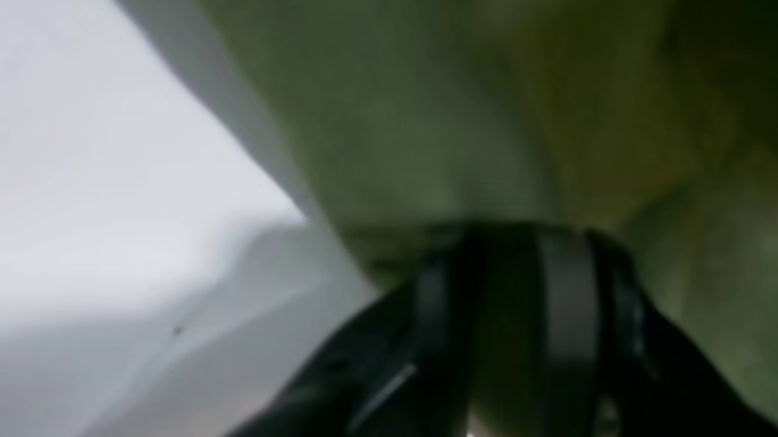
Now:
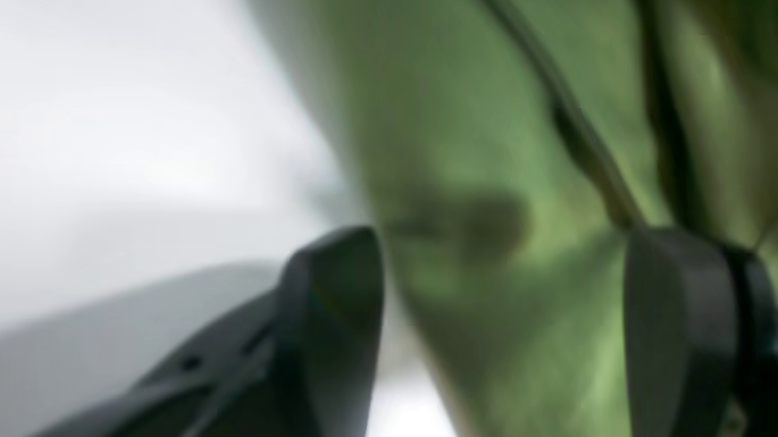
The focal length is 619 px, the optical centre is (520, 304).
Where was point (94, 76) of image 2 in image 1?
out of view
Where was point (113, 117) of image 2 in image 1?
out of view
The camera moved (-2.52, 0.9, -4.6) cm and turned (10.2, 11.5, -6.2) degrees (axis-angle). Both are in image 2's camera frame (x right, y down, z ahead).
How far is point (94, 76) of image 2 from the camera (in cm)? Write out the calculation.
Same point in image 1: out of view, so can't triangulate
Estimated depth ≈ 11.1 cm
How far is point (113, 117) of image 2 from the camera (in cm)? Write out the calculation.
Same point in image 1: out of view, so can't triangulate
Estimated depth ≈ 11.2 cm
